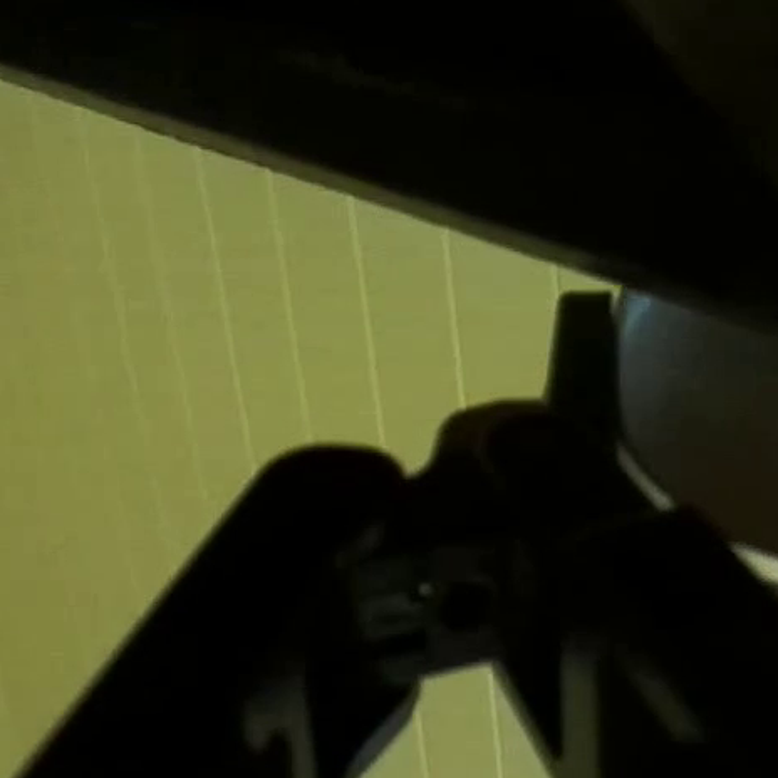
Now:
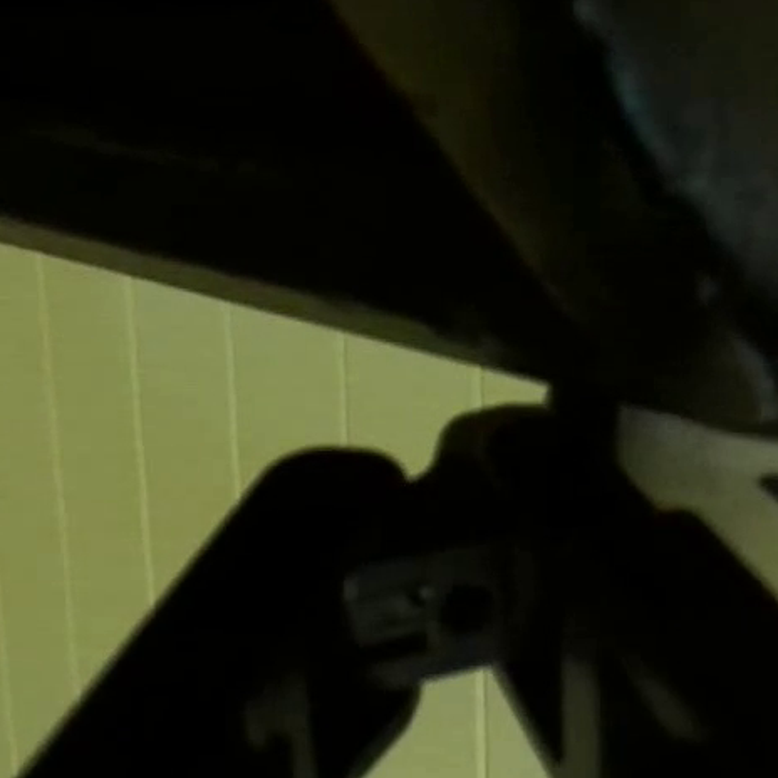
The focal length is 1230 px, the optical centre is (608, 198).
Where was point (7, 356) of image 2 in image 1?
[244, 214]
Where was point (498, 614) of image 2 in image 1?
on the gripper
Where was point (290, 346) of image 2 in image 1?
hidden
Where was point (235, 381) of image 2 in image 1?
hidden
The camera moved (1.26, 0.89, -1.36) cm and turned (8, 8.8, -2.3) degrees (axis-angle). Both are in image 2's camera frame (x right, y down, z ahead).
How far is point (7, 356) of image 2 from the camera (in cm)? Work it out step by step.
Match in image 1: (244, 214)
Lens distortion: small
Without the rotation = (244, 214) rotated by (-8, -8.8, 2.3) degrees = (17, 374)
Shift in y = 374 − 356 = 18 px
Pixels from centre = 374 − 198 = 176 px
Depth = (focal length × move down − pixels from centre × move ahead) / shift = (1230 × 0.89 − 176 × (-1.36)) / 18 = (1094.7 − (-239.36)) / 18 = 1334.06 / 18 = 74.1 cm
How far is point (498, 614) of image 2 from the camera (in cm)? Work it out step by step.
Match in image 1: it moves with the camera, so can't triangulate
Depth ≈ 12.0 cm
